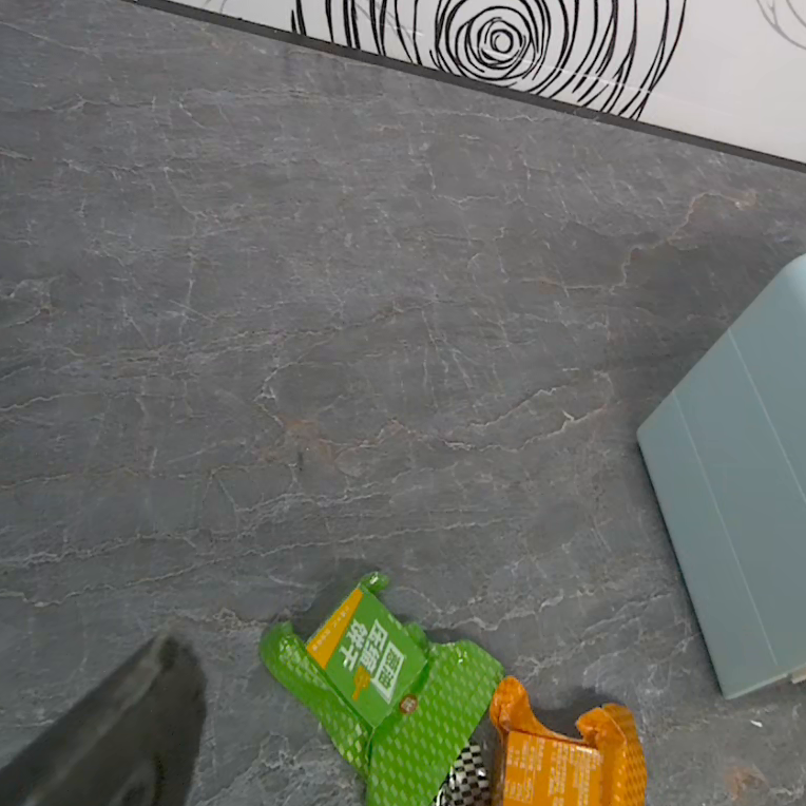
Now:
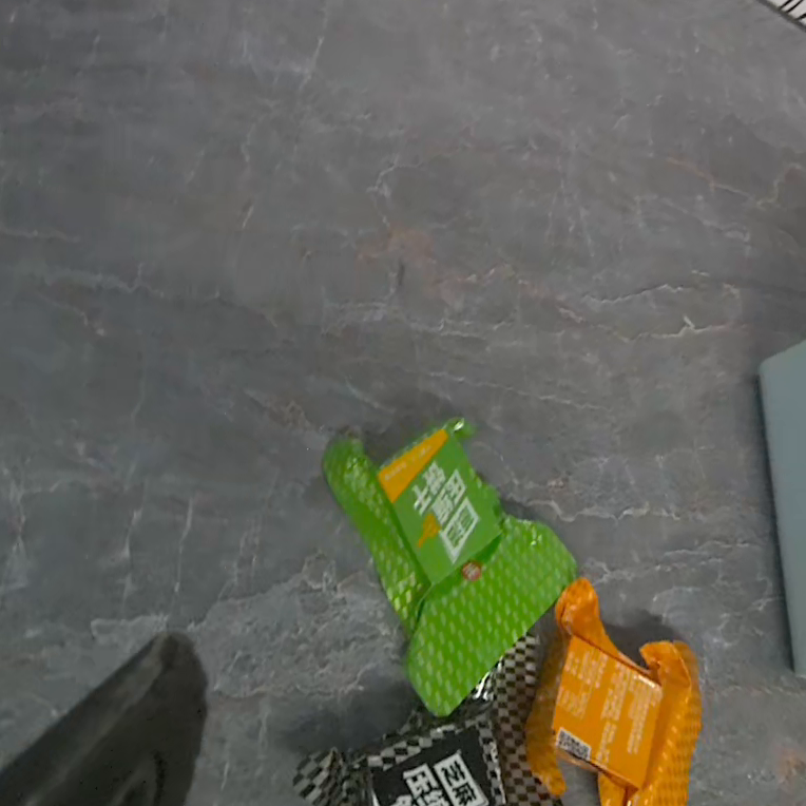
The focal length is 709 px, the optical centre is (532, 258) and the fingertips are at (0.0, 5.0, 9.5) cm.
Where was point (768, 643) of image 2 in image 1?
[696, 678]
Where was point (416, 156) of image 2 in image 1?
[294, 354]
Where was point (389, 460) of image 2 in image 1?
[315, 631]
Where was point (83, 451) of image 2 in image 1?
[43, 714]
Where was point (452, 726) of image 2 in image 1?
out of view
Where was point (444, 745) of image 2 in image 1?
out of view
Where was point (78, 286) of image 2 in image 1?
[12, 570]
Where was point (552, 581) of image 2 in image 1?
[483, 689]
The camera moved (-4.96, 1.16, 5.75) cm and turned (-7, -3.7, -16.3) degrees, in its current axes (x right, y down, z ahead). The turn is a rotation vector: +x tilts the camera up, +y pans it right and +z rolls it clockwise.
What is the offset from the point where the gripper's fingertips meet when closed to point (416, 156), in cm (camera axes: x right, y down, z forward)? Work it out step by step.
Match in image 1: (294, 354)
Lens distortion: small
Corrected for the turn = (294, 354) rotated by (7, 3.7, 16.3) degrees = (339, 204)
Disparity in x = 339 - 416 = -77 px
Pixels from centre = 339 - 532 = -193 px
Depth = (focal length × move right - pixels from centre × move ahead) / disparity = (709 × (-4.96) - (-193) × 5.75) / (-77) = (-3516.64 - (-1109.75)) / (-77) = -2406.89 / (-77) = 31.3 cm
Right of the camera ≈ -5.2 cm
Down from the camera ≈ -4.2 cm
Offset = (right, down, depth) - fingertips = (-5.2, -4.2, 31.3) - (0.0, 5.0, 9.5) = (-5.2, -9.2, 21.8) cm
Between the fingers? no
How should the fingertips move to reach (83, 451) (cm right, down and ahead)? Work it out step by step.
Match in image 1: (43, 714)
Lens distortion: small, but non-square pixels can throw off triangulation
Depth ≈ 22.2 cm
Right of the camera ≈ -14.1 cm
Down from the camera ≈ 5.6 cm
Offset = (right, down, depth) - fingertips = (-14.1, 5.6, 22.2) - (0.0, 5.0, 9.5) = (-14.1, 0.6, 12.7) cm
Between the fingers? no
